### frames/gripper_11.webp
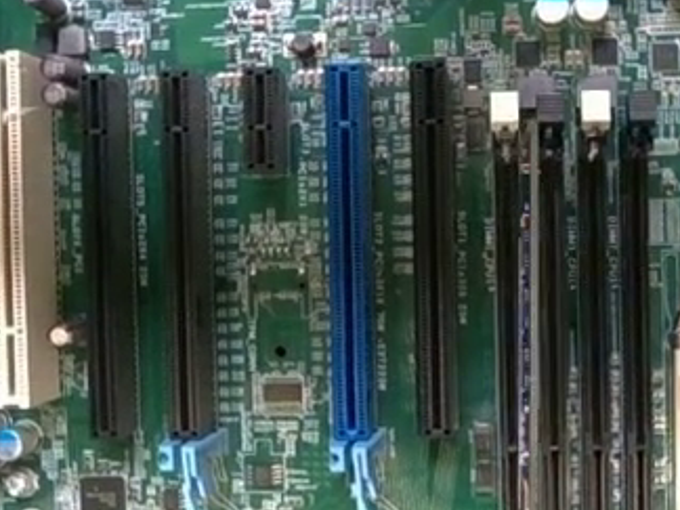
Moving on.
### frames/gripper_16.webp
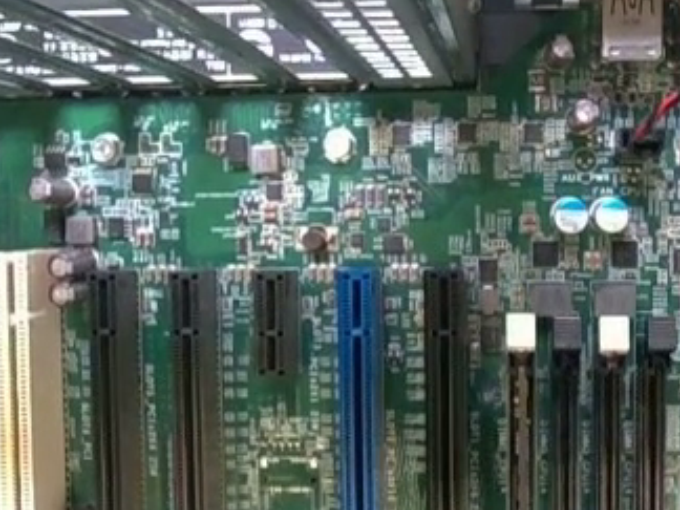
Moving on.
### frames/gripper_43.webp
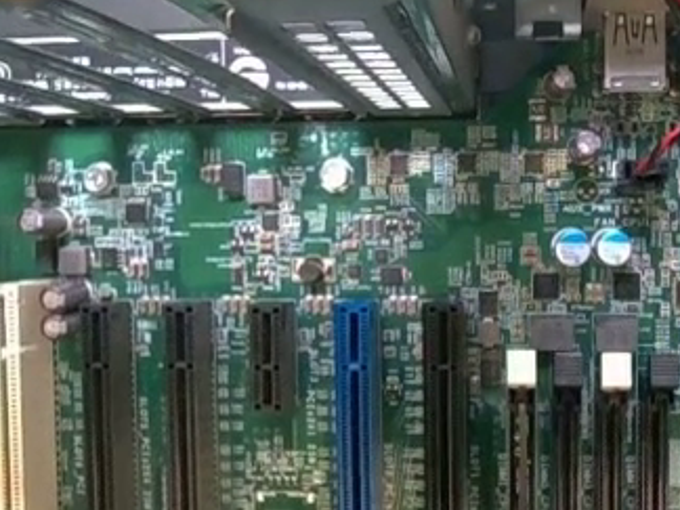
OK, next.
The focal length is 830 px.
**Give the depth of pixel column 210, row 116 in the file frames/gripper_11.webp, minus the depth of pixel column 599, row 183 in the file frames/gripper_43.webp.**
2.9 cm.

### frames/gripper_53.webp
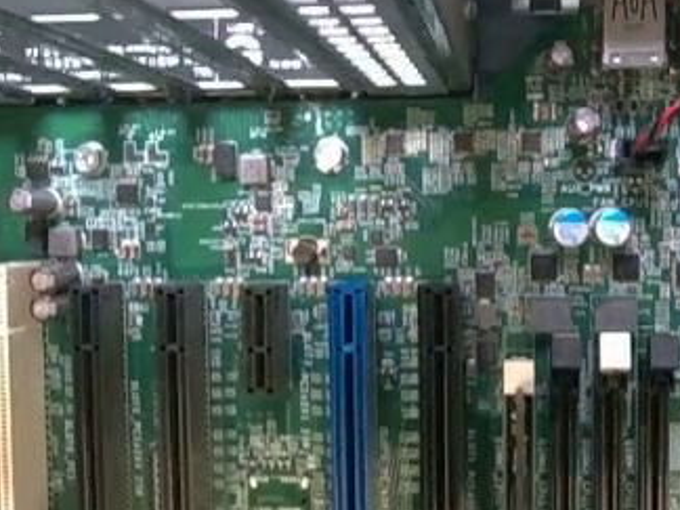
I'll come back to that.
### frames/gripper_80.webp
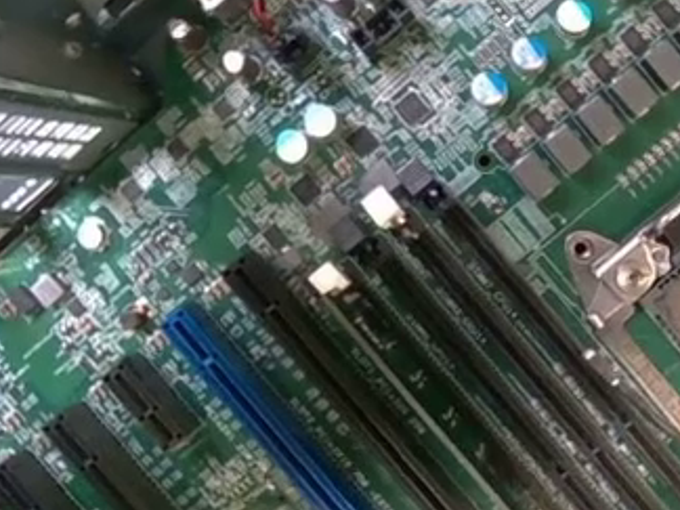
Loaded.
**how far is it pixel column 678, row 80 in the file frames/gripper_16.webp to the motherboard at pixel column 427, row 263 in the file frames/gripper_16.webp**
Around 7.4 cm.

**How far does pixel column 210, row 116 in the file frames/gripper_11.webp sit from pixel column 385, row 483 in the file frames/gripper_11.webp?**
Around 10.3 cm.

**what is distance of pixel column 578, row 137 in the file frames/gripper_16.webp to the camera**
Around 19.2 cm.

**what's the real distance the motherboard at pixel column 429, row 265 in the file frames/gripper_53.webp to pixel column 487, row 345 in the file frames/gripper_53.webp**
Around 2.3 cm.

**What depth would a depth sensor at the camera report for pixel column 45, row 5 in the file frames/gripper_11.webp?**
Around 21.4 cm.

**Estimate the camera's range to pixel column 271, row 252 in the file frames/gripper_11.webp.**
Around 21.4 cm.

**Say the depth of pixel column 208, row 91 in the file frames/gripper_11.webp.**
Around 21.5 cm.

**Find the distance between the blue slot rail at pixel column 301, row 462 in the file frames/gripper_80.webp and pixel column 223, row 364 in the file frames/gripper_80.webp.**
Around 3.1 cm.

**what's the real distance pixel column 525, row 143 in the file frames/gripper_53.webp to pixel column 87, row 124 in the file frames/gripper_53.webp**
Around 10.6 cm.

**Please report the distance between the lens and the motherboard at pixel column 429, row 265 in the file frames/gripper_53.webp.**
Around 19.4 cm.

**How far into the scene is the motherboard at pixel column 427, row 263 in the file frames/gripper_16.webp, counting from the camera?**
Around 20.1 cm.

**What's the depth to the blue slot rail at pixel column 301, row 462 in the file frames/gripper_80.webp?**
Around 20.8 cm.

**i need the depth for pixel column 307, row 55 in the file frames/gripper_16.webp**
Around 16.9 cm.

